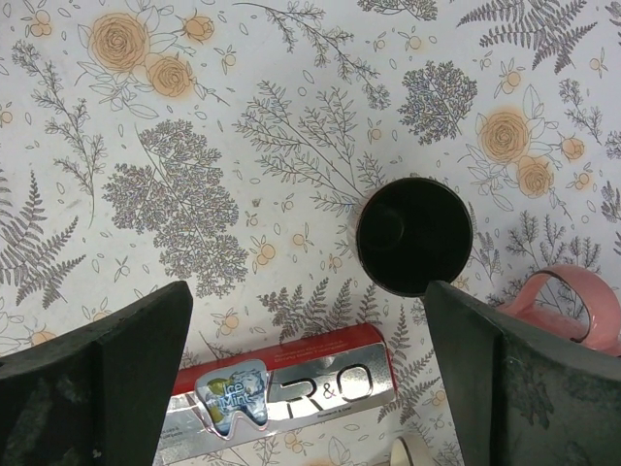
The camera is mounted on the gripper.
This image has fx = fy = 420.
The left-right offset of the small dark cup @ (414, 236) with respect to the end effector is 0.075 meters to the right.
In the pointing direction, the distance still to close between the jaws and the pink mug @ (604, 309) is 0.031 meters.
The toothpaste box @ (282, 388) is positioned to the gripper's left.
The estimated depth of the small dark cup @ (414, 236) from the camera is 0.295 meters.
The lateral correction needed for the pink mug @ (604, 309) is to the right.
Along the gripper's pointing direction, the toothpaste box @ (282, 388) lies ahead of the fingertips by 0.021 meters.
